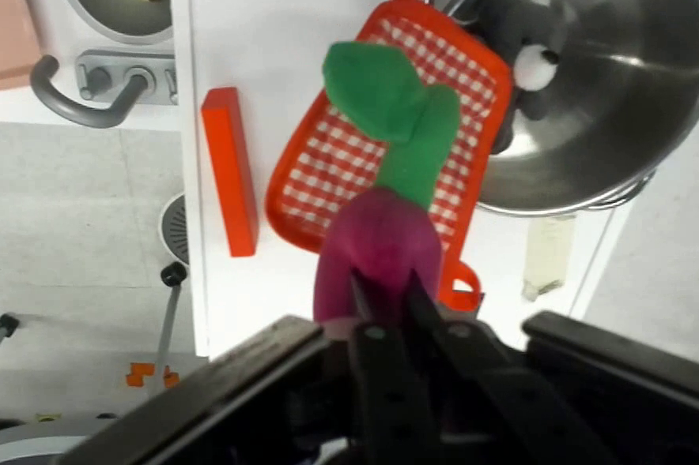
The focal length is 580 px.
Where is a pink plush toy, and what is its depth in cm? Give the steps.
Location: (379, 234)
Edge pixels: (316, 278), (434, 230)
Size in pixels = sqrt((434 - 316)^2 + (278 - 230)^2) = 127 px
Real size: about 3.8 cm
Distance = focal length * real size / size in pixels = 580 * 3.8 / 127 = 17.4 cm
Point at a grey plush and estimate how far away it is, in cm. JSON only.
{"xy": [514, 29], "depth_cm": 25.4}
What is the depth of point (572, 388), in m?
0.11
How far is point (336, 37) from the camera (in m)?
0.29
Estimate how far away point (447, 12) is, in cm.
22.4
